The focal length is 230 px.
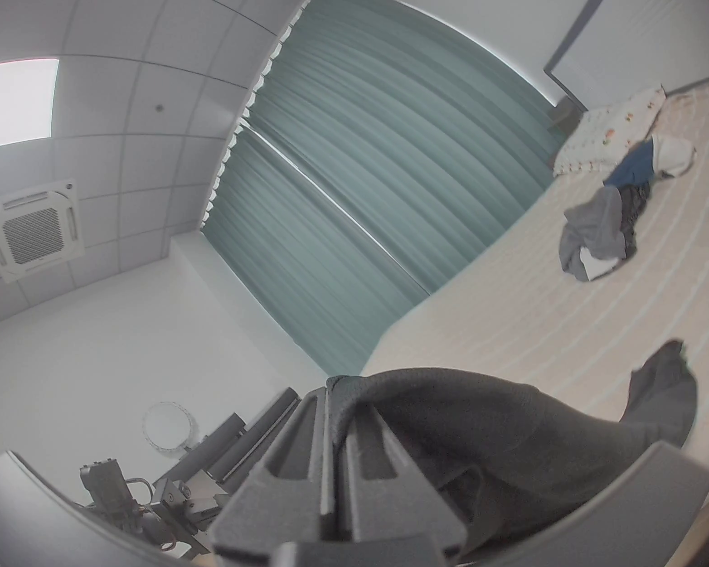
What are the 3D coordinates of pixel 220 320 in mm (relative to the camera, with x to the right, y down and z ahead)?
(-1609, 470, 2551)

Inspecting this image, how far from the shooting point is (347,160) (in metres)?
1.797

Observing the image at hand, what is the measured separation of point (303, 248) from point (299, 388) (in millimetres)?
1576

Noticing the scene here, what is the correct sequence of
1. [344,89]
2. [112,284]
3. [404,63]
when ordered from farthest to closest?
[112,284], [344,89], [404,63]

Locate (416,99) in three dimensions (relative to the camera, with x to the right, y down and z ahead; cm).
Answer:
(49.5, -134.1, 142.4)

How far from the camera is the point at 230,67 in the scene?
141.4 centimetres

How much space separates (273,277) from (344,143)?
161.8 centimetres

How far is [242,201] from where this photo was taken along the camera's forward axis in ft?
7.823

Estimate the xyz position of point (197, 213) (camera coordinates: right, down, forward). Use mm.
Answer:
(-2054, -910, 2592)

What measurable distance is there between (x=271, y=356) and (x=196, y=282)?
132.3 centimetres

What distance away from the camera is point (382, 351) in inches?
57.72

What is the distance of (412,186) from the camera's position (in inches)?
66.85

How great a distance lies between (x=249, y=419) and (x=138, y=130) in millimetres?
2974

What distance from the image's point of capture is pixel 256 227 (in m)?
2.425

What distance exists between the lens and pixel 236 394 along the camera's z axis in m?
2.268

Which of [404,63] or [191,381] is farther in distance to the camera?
[191,381]

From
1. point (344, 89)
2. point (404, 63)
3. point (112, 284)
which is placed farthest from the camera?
point (112, 284)

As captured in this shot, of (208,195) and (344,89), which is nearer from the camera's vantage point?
(344,89)

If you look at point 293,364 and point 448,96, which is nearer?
point 448,96

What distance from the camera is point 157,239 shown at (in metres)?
2.282

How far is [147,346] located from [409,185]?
3027mm

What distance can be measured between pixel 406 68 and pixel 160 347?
137.86 inches

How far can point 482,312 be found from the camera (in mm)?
845
